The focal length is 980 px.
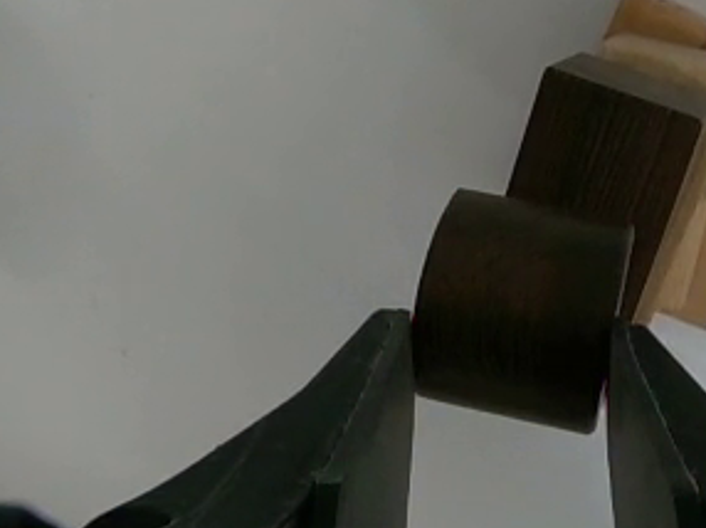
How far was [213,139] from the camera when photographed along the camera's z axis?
0.320 metres

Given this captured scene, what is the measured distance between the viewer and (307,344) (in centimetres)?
32.9

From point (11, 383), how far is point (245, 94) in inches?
6.10

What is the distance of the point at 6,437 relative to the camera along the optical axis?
39.9 cm

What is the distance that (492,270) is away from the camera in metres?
0.145

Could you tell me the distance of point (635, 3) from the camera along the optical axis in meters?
0.240

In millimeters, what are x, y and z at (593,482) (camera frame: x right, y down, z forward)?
(75, 68, 299)

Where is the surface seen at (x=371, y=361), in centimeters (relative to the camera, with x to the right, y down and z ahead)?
(0.3, 1.2, 12.1)

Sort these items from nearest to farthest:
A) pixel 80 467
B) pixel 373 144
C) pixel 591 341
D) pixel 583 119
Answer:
pixel 591 341
pixel 583 119
pixel 373 144
pixel 80 467

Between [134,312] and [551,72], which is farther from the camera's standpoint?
[134,312]

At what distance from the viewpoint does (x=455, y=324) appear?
5.74 inches

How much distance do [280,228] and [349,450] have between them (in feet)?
0.747

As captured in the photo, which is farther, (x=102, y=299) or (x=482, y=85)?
(x=102, y=299)

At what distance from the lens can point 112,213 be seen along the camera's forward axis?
1.135 ft

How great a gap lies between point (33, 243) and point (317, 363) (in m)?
0.113

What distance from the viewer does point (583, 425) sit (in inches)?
5.85

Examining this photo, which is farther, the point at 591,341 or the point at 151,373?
the point at 151,373

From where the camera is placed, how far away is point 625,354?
0.123 m

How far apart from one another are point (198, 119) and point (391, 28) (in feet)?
0.241

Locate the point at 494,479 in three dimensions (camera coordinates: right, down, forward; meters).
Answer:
(0.046, 0.069, 0.314)

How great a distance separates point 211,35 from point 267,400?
123mm

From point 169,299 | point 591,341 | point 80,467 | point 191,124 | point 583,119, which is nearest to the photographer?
point 591,341

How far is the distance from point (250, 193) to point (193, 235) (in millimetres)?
28
